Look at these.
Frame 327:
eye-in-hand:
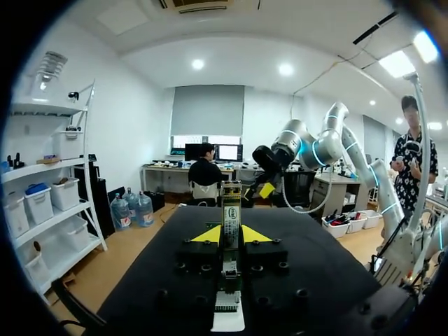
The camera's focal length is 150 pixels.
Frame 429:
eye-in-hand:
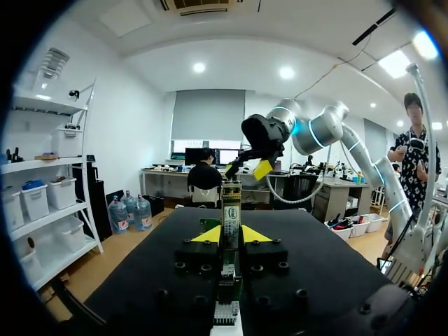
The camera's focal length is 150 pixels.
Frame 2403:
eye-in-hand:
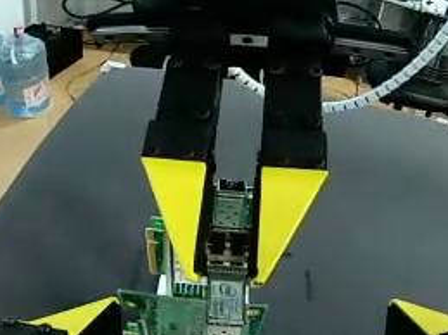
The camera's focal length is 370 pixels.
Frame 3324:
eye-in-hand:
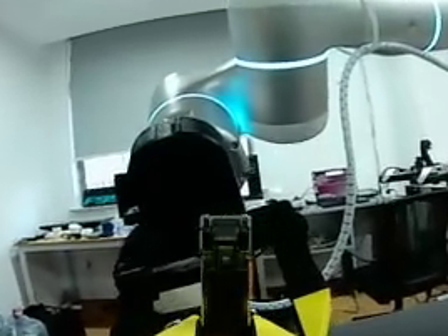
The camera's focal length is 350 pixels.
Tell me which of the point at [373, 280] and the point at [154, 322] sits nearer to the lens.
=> the point at [154, 322]
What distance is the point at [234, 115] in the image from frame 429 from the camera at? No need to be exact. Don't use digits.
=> three hundred ten centimetres
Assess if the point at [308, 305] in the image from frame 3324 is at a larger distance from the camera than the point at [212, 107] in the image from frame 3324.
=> no
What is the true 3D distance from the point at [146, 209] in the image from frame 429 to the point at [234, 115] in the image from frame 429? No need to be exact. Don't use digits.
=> two hundred fifty-three centimetres
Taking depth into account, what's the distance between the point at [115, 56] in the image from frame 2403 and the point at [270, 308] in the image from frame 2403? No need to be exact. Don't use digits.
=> two hundred sixty-one centimetres
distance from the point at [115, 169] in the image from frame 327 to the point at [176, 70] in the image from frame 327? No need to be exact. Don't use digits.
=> two hundred five centimetres
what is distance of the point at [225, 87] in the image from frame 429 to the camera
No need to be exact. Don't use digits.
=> two hundred ninety centimetres
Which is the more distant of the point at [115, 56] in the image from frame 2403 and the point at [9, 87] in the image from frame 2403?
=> the point at [115, 56] in the image from frame 2403
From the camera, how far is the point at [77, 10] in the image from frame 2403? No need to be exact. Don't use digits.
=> three hundred two centimetres
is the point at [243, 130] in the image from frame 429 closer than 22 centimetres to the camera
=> no
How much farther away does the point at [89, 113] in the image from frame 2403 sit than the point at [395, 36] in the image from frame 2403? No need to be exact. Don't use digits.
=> thirty-nine centimetres
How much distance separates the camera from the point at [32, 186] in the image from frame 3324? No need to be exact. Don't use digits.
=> two hundred seventy-eight centimetres
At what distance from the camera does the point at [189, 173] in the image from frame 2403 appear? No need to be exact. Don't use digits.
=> eleven centimetres
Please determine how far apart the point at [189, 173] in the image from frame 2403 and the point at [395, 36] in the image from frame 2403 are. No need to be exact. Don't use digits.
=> ten centimetres
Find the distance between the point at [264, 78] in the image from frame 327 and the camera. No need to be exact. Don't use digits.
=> two hundred forty-eight centimetres
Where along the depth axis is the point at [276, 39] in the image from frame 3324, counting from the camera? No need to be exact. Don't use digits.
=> thirty-one centimetres
